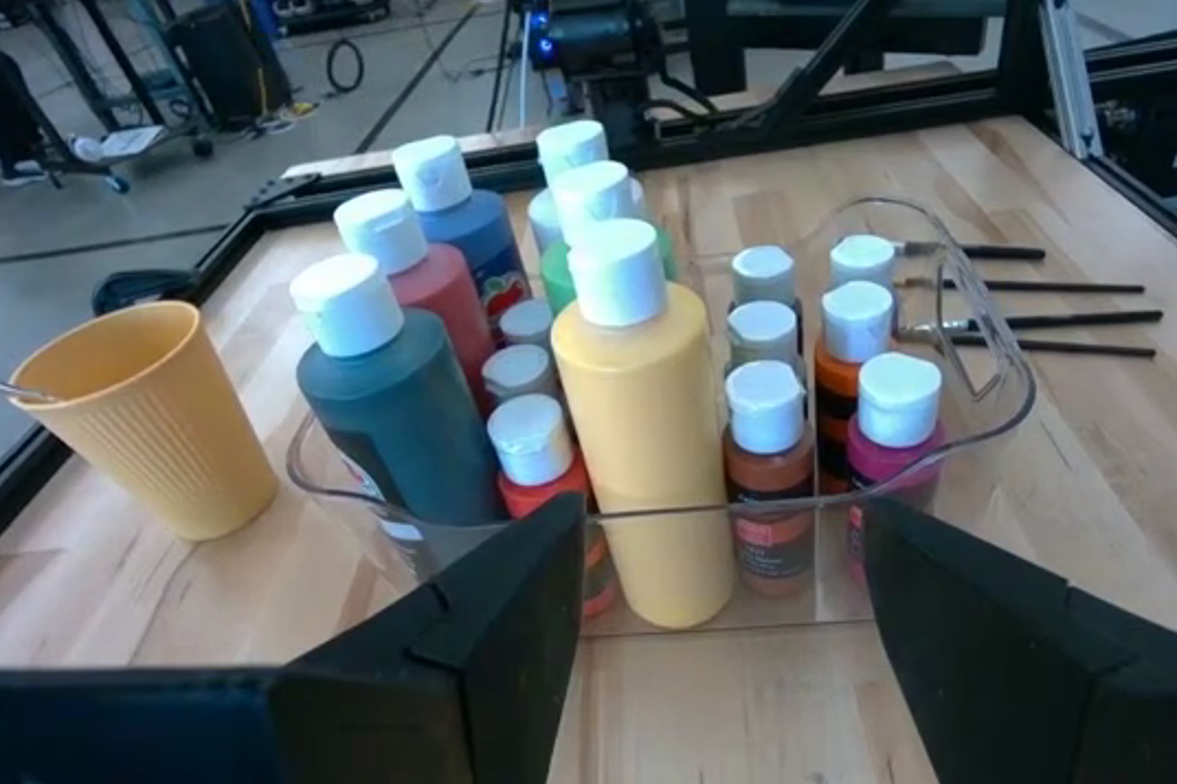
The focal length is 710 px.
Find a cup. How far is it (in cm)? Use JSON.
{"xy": [143, 413], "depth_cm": 30.9}
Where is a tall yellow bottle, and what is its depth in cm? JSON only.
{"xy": [633, 350], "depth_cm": 20.6}
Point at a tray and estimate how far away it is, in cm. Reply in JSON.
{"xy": [407, 539], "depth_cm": 24.1}
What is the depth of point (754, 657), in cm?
27.9
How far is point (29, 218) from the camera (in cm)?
330.6
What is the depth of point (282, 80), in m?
3.814
